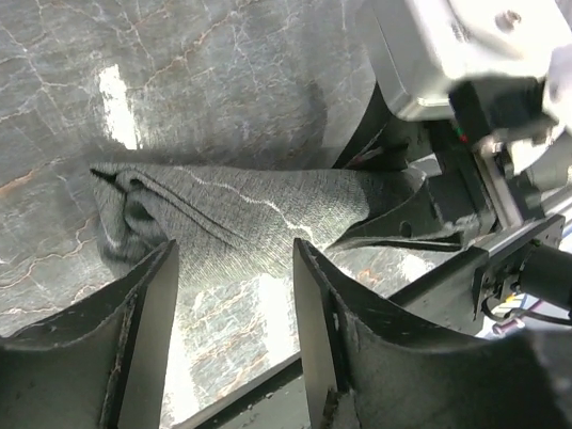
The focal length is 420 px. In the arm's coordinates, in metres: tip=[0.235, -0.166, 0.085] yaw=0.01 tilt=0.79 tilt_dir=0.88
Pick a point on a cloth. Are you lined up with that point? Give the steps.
Cloth: at (235, 220)
Going straight down, the gripper lands at: (182, 216)
Offset right in the image ~ 0.021 m
Offset up in the image ~ -0.003 m
Image right, in the arm's axes = (cos(yaw), sin(yaw)) = (cos(0.01), sin(0.01)) = (1.000, 0.010)
Image up, in the arm's axes = (-sin(yaw), cos(yaw)) = (-0.010, 1.000)
Move = offset right * image right + offset up * image up = 0.021 * (1.000, 0.010) + (-0.003) * (-0.010, 1.000) = (0.021, -0.003) m
Target = tip + move = (0.235, -0.166) + (0.021, -0.003) = (0.256, -0.169) m
Distance to move = sqrt(0.021**2 + (-0.003)**2) = 0.021 m
Lined up (within 0.02 m)? 0.021 >= 0.02, so no
